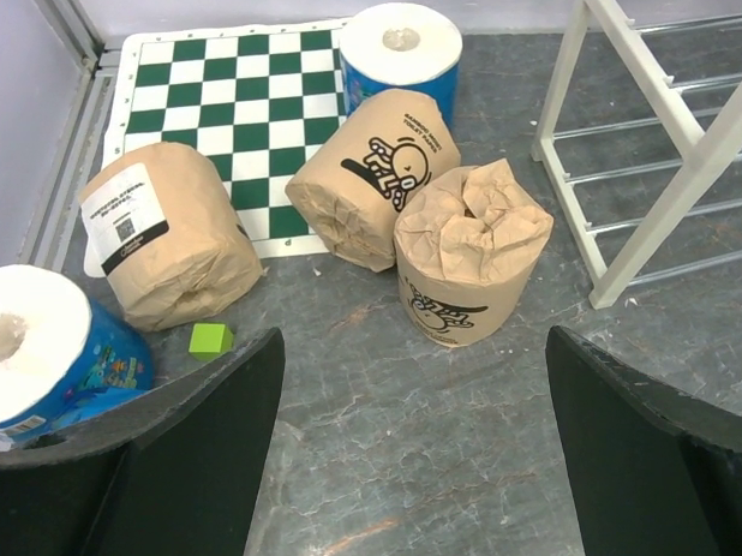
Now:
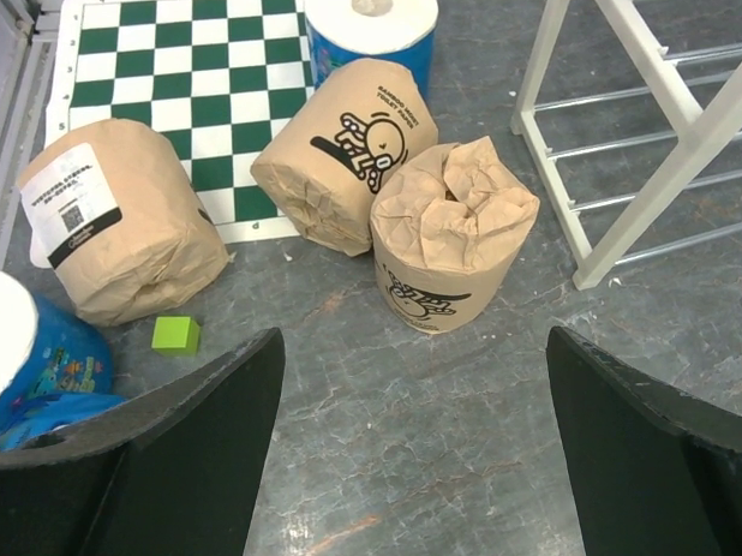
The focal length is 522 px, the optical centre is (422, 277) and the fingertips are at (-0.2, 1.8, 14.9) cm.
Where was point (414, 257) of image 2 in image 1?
[434, 269]
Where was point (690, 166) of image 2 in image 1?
[695, 185]
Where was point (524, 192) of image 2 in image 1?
[538, 210]
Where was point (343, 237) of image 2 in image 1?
[369, 252]
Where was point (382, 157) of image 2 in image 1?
[407, 179]
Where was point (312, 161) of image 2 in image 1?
[342, 181]
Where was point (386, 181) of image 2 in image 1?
[409, 200]
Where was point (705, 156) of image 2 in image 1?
[709, 176]
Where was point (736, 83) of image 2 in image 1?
[734, 105]
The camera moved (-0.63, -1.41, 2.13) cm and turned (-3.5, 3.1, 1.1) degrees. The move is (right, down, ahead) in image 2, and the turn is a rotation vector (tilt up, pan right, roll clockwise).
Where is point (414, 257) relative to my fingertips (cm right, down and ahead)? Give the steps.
In image 1: (434, 269)
Lens distortion: small
Without the rotation = (434, 269) rotated by (3.5, -3.1, -1.1) degrees = (405, 237)
Shift in y = 237 - 257 = -20 px
Pixels from centre = 237 - 277 = -40 px
Depth = (focal length * move down - pixels from centre * move ahead) / shift = (522 * (-1.41) - (-40) * 2.13) / (-20) = (-736.02 - (-85.2)) / (-20) = -650.82 / (-20) = 32.5 cm
Right of the camera = (x - centre x) * depth / focal length = (414 - 422) * 32.5 / 522 = -0.5 cm
Down from the camera = (y - centre y) * depth / focal length = (257 - 277) * 32.5 / 522 = -1.2 cm
Offset = (right, down, depth) - fingertips = (-0.5, -1.2, 32.5) - (-0.2, 1.8, 14.9) = (-0.3, -3.0, 17.6) cm
Would the fingertips close on that exact spot? no
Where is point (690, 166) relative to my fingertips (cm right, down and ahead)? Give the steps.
In image 1: (695, 185)
Lens distortion: small
Without the rotation = (695, 185) rotated by (3.5, -3.1, -1.1) degrees = (661, 150)
Shift in x = 661 - 690 = -29 px
Pixels from centre = 661 - 422 = 239 px
Depth = (focal length * move right - pixels from centre * move ahead) / shift = (522 * (-0.63) - 239 * 2.13) / (-29) = (-328.86 - 509.07) / (-29) = -837.93 / (-29) = 28.9 cm
Right of the camera ≈ 15.0 cm
Down from the camera ≈ -6.2 cm
Offset = (right, down, depth) - fingertips = (15.0, -6.2, 28.9) - (-0.2, 1.8, 14.9) = (15.2, -8.0, 14.0) cm
Would the fingertips close on that exact spot? no
